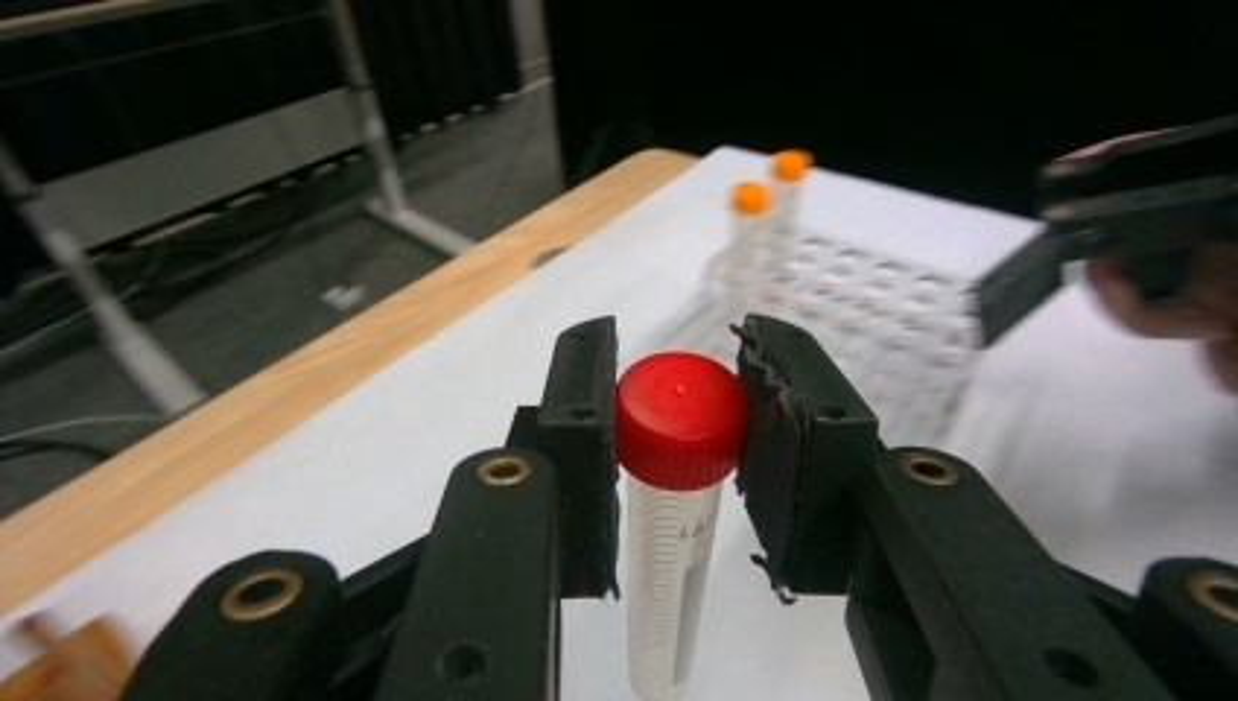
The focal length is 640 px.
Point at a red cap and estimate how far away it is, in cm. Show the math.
Position in the image: (681, 404)
Endpoints: (681, 354), (681, 489)
Apparent span = 489 - 354 = 135 px
Actual span ≈ 2.1 cm
Depth = focal length × actual span / apparent span = 640 × 2.1 / 135 = 10.0 cm
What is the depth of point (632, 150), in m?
1.64
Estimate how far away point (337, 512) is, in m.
0.34
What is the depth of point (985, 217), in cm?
54.1
